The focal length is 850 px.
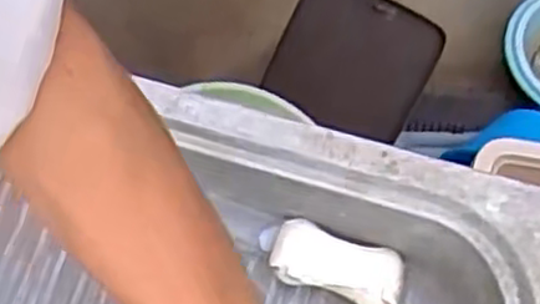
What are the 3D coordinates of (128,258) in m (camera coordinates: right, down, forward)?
(-0.053, 0.040, 0.314)

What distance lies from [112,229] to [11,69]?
0.08 metres

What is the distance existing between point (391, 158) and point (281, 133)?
7.1 centimetres

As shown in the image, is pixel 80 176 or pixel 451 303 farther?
pixel 451 303

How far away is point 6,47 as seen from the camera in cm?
26.2

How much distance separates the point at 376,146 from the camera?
55.9 cm

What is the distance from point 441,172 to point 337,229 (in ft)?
0.29

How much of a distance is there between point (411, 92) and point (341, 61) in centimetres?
9.1

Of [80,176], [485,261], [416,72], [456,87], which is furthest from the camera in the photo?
[456,87]

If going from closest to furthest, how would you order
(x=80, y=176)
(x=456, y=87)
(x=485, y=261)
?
(x=80, y=176) < (x=485, y=261) < (x=456, y=87)

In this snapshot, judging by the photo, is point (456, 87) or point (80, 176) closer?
point (80, 176)

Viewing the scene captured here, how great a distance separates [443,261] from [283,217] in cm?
11.2

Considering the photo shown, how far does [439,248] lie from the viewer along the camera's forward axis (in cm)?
58.1

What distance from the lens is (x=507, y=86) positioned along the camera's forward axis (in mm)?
1577

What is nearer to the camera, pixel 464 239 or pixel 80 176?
pixel 80 176

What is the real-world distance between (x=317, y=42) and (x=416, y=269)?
46.1 cm

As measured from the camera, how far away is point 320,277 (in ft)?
1.93

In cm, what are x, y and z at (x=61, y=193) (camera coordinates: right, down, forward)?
(-7.6, 1.5, 30.3)

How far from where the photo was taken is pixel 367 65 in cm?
102.0

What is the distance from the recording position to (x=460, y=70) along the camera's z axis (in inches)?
62.13

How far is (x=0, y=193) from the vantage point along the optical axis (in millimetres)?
572

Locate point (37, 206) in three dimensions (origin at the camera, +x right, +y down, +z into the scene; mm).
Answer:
(-88, 21, 315)

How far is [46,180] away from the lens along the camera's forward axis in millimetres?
301
